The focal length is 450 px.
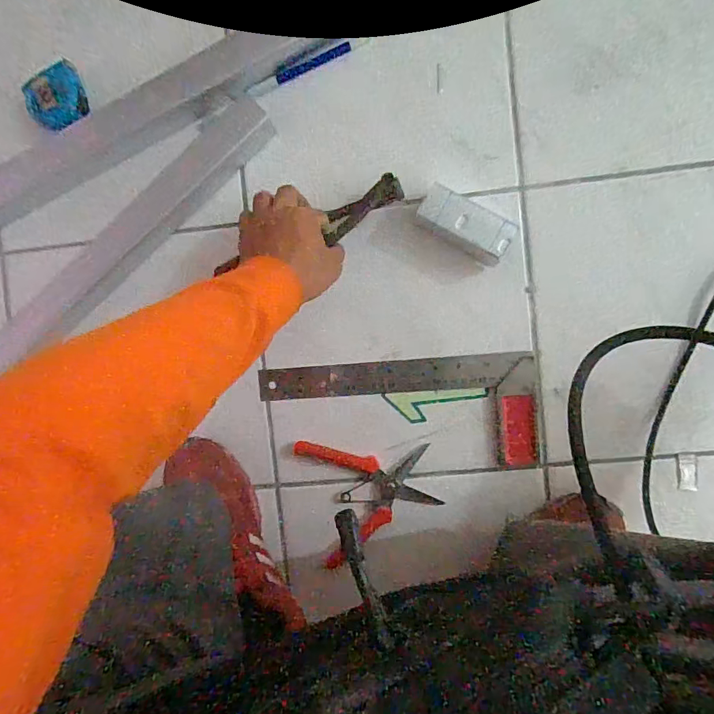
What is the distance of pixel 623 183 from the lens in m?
0.481

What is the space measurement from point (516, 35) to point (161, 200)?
1.371 ft

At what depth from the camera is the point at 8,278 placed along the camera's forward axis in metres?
0.521

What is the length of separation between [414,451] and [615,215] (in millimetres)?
334

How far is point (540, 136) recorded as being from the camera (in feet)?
1.582

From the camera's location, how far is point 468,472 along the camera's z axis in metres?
0.493

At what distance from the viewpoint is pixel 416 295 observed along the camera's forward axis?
0.495 m

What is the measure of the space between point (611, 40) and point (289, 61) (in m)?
0.338

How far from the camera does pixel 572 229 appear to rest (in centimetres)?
48.7

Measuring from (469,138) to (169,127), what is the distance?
32.4 cm

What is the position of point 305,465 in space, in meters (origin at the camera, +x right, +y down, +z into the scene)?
(-0.058, 0.123, 0.515)

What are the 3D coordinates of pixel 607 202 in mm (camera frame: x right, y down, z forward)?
(268, -166, 485)

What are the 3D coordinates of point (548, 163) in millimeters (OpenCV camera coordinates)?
(205, -206, 483)

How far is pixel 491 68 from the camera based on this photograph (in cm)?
47.9

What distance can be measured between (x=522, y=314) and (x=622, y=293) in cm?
10.7

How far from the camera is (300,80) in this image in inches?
19.19

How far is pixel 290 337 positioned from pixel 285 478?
0.161 metres

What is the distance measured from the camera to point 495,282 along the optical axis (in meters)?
0.484
